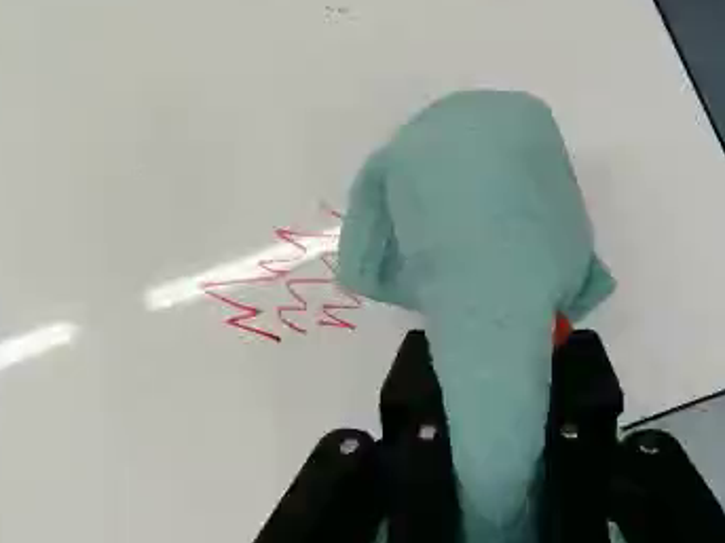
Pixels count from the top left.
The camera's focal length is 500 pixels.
Hey, which is nearer the camera, the white desk at pixel (115,20) or the green towel at pixel (478,210)? Answer: The green towel.
What's the camera's distance to the point at (140,13), in millimetres? Answer: 354 mm.
What is the Euclidean distance between the green towel at pixel (478,210) and the point at (140,45), in millimetres? Answer: 281 mm.
What is the distance between the camera and the point at (138,296), in millimetres? Answer: 335 mm.
Please compare the point at (140,45) and the point at (690,364) and say which is nearer to the camera. Answer: The point at (690,364).
Depth to the point at (305,172), please. Answer in millimetres. Answer: 313 mm.
Work out how far the point at (174,225) is from the camera's viewpoint. Answer in millimetres. Answer: 333 mm.
What depth would a depth sensor at the camera report for the point at (284,144), in millimetres? Answer: 319 mm.
